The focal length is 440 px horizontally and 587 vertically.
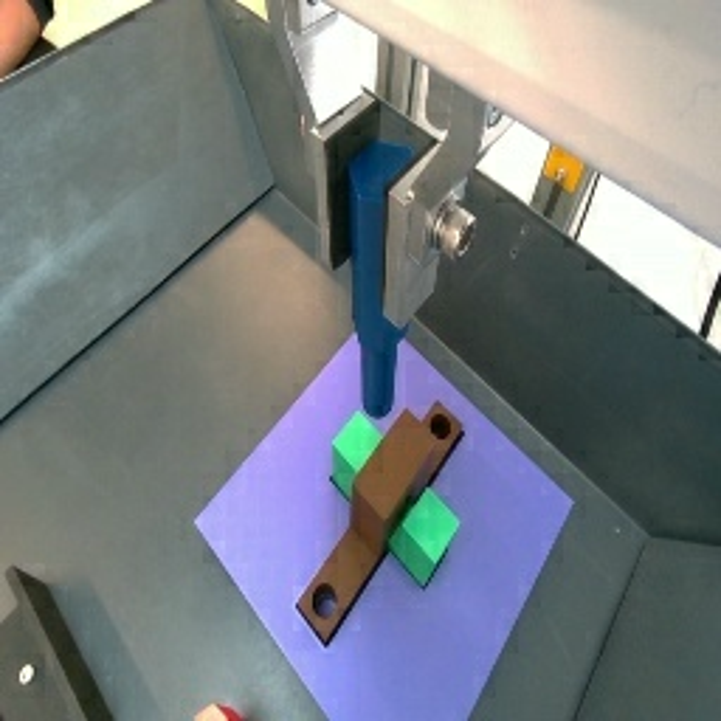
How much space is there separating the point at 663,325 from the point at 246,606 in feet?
1.287

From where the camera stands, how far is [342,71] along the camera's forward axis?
125mm

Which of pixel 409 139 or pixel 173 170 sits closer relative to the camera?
pixel 409 139

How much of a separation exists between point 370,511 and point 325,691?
109mm

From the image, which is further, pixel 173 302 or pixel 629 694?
pixel 173 302

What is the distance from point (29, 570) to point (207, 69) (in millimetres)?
464

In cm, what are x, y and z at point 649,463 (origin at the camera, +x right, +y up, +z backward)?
(27.1, -7.1, -39.7)

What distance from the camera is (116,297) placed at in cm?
50.7

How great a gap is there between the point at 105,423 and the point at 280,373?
0.610 feet

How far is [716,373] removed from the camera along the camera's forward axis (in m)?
0.333

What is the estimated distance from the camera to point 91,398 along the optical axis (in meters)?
0.471

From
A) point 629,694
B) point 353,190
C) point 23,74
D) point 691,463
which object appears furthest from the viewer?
point 23,74

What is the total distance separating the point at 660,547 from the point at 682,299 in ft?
0.867

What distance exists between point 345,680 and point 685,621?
0.911 feet

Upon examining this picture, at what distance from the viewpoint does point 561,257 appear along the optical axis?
1.260 feet

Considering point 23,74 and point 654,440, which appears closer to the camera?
point 654,440

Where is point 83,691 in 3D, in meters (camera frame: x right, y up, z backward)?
(-0.206, -0.190, -0.332)

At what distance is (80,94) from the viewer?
1.588 feet

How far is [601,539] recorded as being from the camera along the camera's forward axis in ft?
1.382

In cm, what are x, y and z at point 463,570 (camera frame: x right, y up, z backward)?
(9.0, -12.7, -35.4)

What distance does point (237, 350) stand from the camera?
499mm

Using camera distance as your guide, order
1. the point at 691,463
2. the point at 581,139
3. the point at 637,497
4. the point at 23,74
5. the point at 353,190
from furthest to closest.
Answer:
the point at 23,74
the point at 637,497
the point at 691,463
the point at 353,190
the point at 581,139

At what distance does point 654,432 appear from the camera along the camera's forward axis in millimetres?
384
